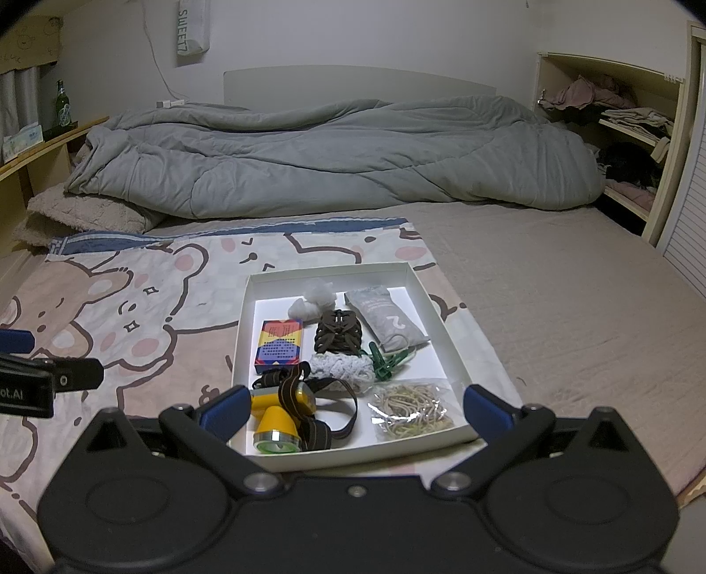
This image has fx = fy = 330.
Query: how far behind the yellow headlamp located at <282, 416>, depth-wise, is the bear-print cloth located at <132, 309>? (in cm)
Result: approx. 18.4 cm
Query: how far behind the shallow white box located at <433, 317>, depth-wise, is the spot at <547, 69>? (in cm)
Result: approx. 60.2 cm
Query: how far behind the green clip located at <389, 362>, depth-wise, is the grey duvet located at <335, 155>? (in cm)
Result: approx. 42.3 cm
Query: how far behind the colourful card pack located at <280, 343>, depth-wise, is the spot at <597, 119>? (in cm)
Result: approx. 44.6 cm
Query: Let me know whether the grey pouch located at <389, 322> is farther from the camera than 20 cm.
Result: yes
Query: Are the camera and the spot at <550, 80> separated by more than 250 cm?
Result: no
